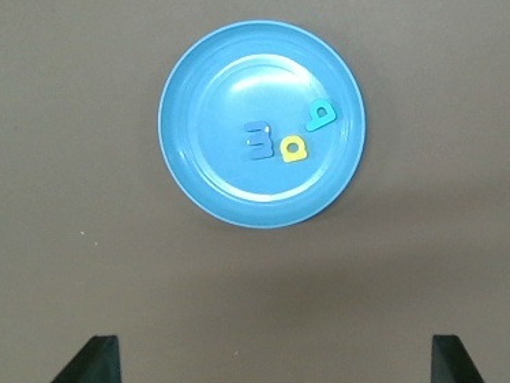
How wide should I open the fingers to get around the blue plate located at column 262, row 106? I need it in cm. Leave out the unit.

19.7

How far does the blue plate located at column 262, row 106 lie from the point of view of this shot? I need it in cm. Leave out the unit.

51.6

